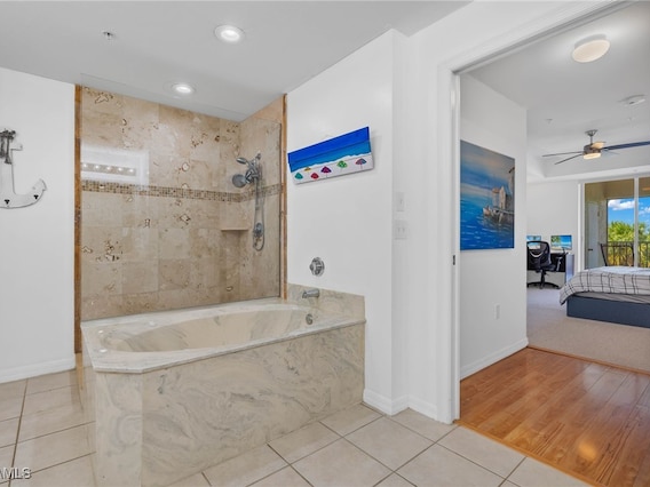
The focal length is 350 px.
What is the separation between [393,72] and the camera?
2093 millimetres

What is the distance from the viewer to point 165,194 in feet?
9.52

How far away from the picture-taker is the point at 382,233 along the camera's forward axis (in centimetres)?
213

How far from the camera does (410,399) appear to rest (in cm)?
218

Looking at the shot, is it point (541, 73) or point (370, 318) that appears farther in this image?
point (541, 73)

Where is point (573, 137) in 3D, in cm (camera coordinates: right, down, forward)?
(334, -142, 474)

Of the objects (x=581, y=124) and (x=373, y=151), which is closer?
(x=373, y=151)

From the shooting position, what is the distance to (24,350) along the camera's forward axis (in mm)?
2601

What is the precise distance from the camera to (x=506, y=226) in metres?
3.03

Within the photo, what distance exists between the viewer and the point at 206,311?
8.24ft

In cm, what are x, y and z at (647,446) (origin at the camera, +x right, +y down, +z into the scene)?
(163, 103, 180)

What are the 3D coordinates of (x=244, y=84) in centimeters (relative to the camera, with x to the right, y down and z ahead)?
(-65, -128, 278)

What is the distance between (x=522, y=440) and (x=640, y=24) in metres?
2.54

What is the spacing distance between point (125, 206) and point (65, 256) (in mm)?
634

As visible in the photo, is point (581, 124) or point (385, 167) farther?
point (581, 124)

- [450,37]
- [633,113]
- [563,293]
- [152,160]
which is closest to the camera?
[450,37]

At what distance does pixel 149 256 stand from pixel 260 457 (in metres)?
1.83

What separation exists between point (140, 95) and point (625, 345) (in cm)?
488

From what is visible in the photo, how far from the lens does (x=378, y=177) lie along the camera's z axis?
85.2 inches

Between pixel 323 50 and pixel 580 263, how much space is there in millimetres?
6888

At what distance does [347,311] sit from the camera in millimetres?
2375

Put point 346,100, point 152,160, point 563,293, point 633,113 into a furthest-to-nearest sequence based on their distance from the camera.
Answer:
point 563,293 > point 633,113 > point 152,160 > point 346,100

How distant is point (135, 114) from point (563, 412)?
366 centimetres
